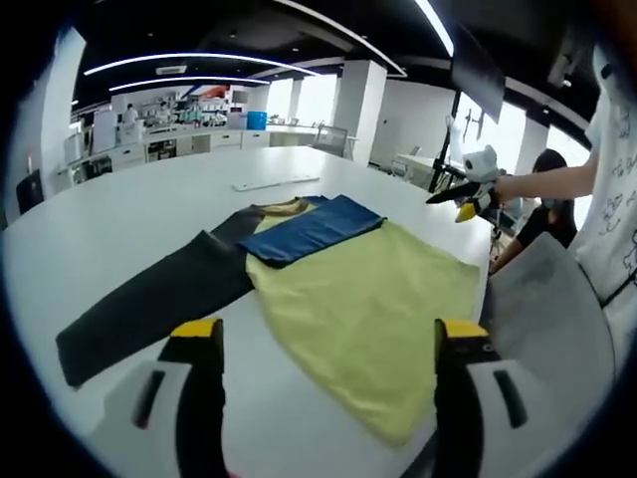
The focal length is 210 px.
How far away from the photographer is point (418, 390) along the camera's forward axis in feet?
0.493

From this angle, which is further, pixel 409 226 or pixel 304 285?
pixel 409 226

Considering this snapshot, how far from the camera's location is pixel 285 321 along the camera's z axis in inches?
8.14

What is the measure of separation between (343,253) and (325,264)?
0.044 metres

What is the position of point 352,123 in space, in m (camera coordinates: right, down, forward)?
(0.557, -2.371, 4.131)

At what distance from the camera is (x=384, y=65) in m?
3.592

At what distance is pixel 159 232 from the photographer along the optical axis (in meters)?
0.291

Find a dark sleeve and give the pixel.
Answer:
[149, 299]

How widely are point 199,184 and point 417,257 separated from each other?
57.2 cm

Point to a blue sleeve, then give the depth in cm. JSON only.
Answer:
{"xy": [314, 229], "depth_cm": 38.1}

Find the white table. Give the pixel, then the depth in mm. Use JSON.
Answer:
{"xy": [149, 209], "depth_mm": 346}

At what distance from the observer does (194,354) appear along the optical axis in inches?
2.57

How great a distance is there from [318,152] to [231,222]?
0.900m

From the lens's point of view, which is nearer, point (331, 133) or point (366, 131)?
point (331, 133)

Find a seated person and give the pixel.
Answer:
(545, 205)

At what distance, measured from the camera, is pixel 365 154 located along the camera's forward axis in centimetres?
467.0

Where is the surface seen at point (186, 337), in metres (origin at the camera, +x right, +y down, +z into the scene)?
(-0.069, 0.051, 0.076)

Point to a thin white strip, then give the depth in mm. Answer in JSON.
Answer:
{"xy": [274, 182], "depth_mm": 586}

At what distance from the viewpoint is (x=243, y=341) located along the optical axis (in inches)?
7.00

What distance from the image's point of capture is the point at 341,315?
229 mm

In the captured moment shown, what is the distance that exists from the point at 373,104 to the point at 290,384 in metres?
5.058

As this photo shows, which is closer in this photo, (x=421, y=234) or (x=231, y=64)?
(x=421, y=234)
